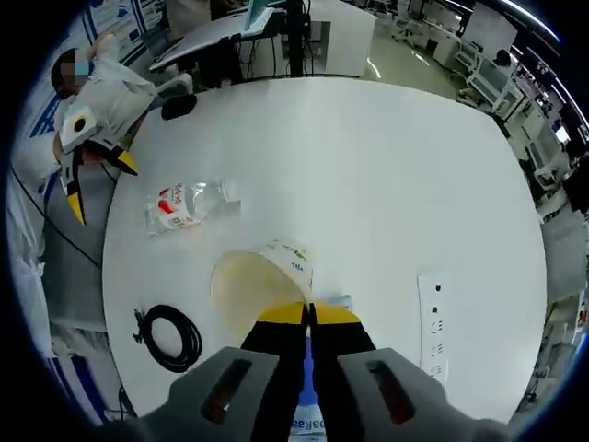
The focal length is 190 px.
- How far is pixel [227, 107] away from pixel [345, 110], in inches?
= 9.5
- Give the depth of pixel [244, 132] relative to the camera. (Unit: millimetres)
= 311
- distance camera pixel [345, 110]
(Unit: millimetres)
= 336
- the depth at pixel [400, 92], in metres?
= 0.376
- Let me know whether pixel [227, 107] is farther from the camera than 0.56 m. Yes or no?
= No
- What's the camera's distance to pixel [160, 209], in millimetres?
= 201
